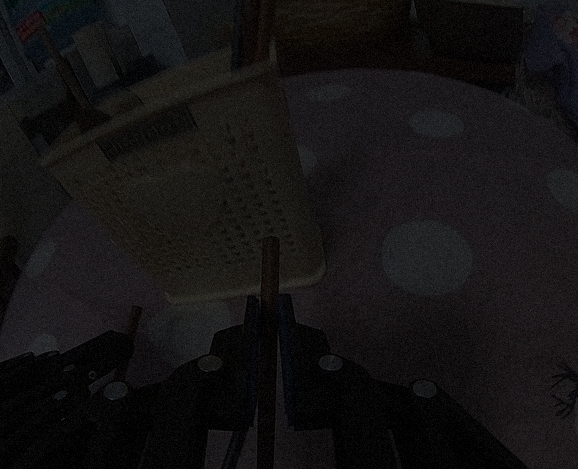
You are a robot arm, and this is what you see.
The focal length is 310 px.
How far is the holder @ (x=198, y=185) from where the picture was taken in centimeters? 14.7
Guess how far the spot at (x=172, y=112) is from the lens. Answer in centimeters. 11.7
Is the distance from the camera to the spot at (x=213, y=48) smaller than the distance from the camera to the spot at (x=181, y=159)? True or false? false
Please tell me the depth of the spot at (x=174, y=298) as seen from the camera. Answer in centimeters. 23.3
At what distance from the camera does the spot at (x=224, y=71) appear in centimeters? 16.5
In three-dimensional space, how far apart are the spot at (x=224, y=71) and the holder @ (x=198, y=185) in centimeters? 7.7
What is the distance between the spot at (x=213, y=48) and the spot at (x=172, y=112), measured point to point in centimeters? 86.3
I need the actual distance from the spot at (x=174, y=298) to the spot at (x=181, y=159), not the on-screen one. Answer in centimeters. 13.7
